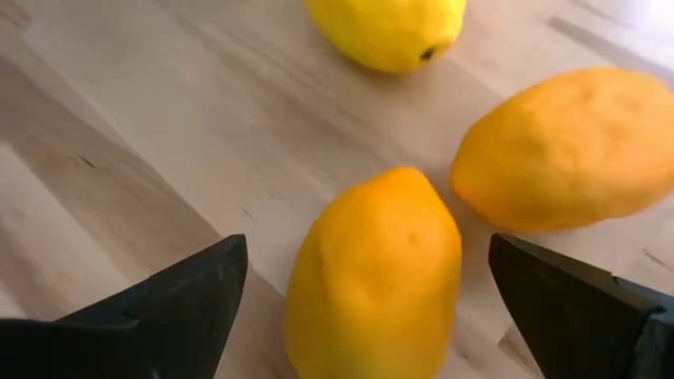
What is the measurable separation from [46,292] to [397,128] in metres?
0.185

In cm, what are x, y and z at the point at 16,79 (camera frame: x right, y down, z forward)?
(-18.5, -6.3, 19.1)

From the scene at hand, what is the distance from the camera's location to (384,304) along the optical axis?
100 millimetres

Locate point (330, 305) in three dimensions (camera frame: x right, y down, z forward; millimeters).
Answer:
(-4, 35, 103)

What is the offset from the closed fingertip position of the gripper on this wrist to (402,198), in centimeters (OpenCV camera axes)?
(0.9, -1.6, 0.5)

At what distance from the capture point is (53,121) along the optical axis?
0.183m

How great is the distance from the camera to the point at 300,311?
0.111m

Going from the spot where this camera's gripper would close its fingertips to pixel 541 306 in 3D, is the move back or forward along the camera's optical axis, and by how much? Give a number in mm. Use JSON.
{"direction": "back", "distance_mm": 26}

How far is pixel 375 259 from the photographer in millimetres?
104

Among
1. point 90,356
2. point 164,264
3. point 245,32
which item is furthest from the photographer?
point 245,32

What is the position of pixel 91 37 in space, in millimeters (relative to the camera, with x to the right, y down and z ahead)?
(-144, -88, 193)

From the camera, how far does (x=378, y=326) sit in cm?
9.9

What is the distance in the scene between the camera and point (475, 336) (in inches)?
5.48

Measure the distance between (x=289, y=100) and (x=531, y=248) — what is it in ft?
0.419

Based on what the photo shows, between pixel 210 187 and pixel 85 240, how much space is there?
0.219ft

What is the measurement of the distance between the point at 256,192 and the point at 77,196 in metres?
0.094

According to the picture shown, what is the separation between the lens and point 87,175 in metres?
0.173

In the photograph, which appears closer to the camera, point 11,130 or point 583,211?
point 583,211

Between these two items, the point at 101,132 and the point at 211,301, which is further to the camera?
the point at 101,132

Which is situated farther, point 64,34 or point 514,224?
point 64,34

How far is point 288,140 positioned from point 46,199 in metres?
0.128

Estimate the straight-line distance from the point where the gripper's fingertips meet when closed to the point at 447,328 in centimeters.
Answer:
3.7

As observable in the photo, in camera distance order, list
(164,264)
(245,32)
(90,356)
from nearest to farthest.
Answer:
1. (90,356)
2. (164,264)
3. (245,32)

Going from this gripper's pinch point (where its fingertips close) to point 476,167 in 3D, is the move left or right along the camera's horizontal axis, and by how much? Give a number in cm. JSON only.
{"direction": "right", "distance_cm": 3.6}

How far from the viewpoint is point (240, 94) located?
0.175 meters

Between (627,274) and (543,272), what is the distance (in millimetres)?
90

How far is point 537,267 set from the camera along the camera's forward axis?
0.275 feet
